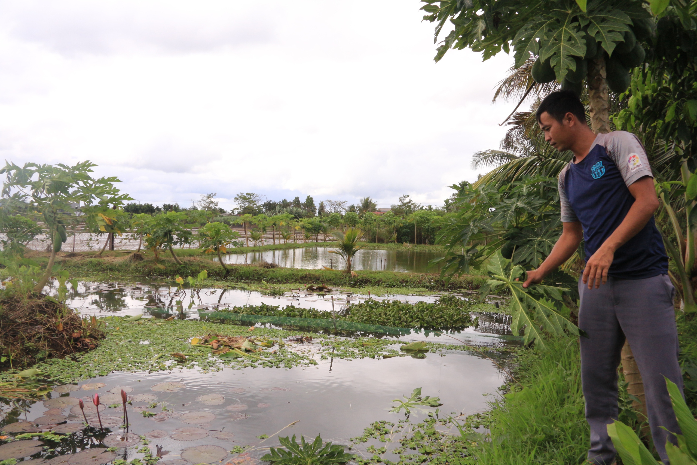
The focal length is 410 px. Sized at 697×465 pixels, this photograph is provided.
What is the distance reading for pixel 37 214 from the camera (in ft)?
14.0

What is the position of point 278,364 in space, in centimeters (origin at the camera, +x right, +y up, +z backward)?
(-70, -131, -409)

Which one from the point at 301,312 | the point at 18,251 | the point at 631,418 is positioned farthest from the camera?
the point at 301,312

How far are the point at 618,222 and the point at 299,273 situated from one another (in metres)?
10.0

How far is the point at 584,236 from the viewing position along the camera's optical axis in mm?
1797

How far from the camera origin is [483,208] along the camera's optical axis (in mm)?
3025

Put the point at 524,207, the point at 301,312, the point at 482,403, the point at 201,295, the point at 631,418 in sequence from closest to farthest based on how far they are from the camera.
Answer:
1. the point at 631,418
2. the point at 524,207
3. the point at 482,403
4. the point at 301,312
5. the point at 201,295

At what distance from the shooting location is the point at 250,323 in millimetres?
6141

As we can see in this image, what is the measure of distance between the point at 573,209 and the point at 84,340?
4815 mm

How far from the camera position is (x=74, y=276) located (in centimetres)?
1088

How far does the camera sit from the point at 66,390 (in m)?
3.33

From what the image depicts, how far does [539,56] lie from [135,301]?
314 inches

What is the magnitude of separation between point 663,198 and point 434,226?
1.76 meters

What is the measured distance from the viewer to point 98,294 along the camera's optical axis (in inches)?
329

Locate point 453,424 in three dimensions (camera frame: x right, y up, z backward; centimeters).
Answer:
(74, -135, -289)

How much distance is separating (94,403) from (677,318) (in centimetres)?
468

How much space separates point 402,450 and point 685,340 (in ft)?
7.58

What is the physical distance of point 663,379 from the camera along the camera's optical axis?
1507 millimetres

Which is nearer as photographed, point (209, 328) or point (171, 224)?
point (209, 328)

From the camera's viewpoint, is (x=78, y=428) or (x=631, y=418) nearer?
(x=631, y=418)

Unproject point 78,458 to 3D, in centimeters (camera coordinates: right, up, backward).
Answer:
(-151, -126, -230)

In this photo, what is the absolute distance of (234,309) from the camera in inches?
264
